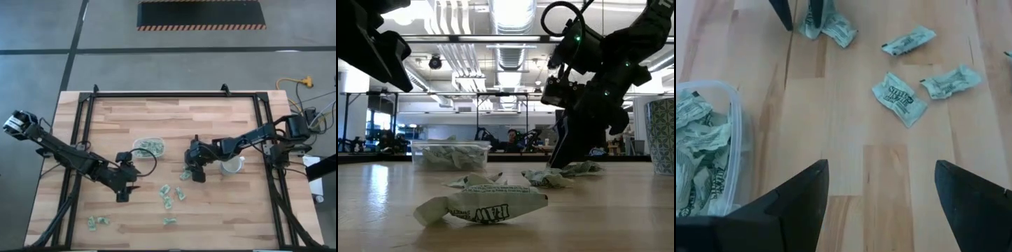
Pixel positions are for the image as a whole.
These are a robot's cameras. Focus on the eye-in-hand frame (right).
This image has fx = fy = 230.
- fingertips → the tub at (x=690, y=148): 18 cm.
